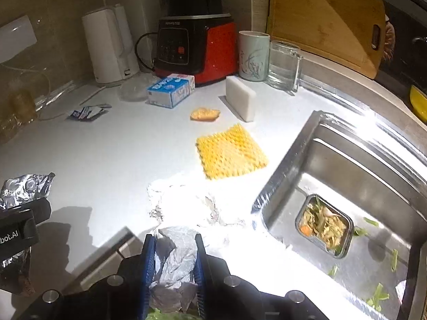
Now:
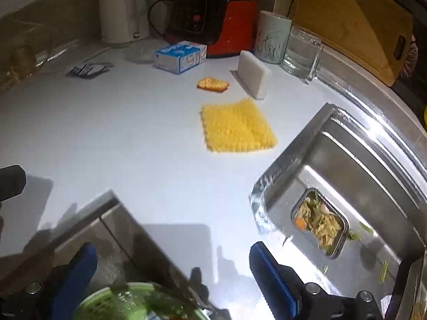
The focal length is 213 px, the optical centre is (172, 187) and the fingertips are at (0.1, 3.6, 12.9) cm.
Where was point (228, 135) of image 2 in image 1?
[224, 162]
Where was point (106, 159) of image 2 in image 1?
[117, 199]
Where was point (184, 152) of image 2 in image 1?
[185, 185]
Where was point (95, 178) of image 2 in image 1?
[108, 217]
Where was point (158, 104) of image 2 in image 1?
[157, 141]
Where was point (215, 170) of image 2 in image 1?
[216, 197]
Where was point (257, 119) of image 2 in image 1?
[248, 142]
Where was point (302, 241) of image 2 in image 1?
[308, 246]
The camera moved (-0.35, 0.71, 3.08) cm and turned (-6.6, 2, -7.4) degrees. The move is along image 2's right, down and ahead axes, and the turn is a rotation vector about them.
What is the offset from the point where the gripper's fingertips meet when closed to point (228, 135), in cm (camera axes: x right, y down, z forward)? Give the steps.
Same point in image 1: (224, 162)
Lens distortion: small
Corrected for the turn = (224, 162) rotated by (6.6, -2, 7.4) degrees = (221, 144)
Disparity in y = 144 - 135 = 9 px, too small to triangulate
Depth ≈ 26.6 cm
Right of the camera ≈ 7.3 cm
Down from the camera ≈ -6.9 cm
From the fingertips = (right, down, depth) - fingertips = (7.3, -6.9, 26.6) - (0.1, 3.6, 12.9) = (7.2, -10.5, 13.7) cm
Between the fingers? no
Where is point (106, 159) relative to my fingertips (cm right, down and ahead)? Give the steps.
Same point in image 1: (117, 199)
Lens distortion: small
Corrected for the turn = (117, 199) rotated by (6.6, -2, 7.4) degrees = (109, 167)
Disparity in y = 167 - 159 = 8 px, too small to triangulate
Depth ≈ 26.0 cm
Right of the camera ≈ -8.4 cm
Down from the camera ≈ -3.6 cm
From the fingertips = (right, down, depth) - fingertips = (-8.4, -3.6, 26.0) - (0.1, 3.6, 12.9) = (-8.5, -7.2, 13.1) cm
Between the fingers? no
